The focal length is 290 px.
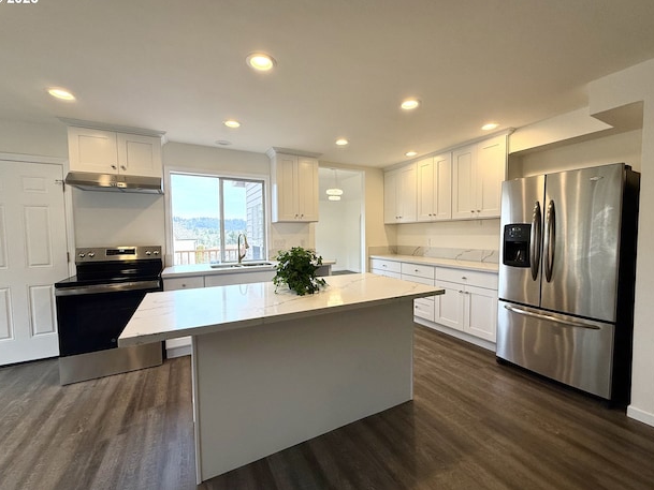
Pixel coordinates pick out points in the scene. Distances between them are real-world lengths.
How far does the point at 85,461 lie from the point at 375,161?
435cm

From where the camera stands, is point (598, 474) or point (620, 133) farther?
point (620, 133)

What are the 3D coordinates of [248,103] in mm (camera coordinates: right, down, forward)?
(-657, -1191, 2438)

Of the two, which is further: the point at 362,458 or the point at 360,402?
the point at 360,402

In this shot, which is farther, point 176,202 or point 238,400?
point 176,202

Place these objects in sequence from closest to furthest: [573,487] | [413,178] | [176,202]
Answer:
[573,487] < [176,202] < [413,178]

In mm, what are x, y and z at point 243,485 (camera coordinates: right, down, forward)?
(-436, 1257, 1502)

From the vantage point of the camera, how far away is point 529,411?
2.06 meters

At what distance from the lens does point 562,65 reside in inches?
73.7

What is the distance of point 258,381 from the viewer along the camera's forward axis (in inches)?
65.2

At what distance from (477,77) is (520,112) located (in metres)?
0.91

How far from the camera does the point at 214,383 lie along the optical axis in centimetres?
154

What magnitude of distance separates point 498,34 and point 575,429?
2.51 meters

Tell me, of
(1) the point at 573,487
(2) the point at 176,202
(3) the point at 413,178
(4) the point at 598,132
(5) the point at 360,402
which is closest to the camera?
(1) the point at 573,487

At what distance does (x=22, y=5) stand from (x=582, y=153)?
169 inches

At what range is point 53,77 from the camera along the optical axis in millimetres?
2044

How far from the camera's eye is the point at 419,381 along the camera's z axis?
8.27 ft

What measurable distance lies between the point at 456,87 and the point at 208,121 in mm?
2252

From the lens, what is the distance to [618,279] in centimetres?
204

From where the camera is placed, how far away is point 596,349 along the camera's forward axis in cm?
213

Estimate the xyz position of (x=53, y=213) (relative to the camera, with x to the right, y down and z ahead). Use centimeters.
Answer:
(-286, -32, 307)

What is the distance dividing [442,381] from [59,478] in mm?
2636

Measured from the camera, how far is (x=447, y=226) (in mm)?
4191
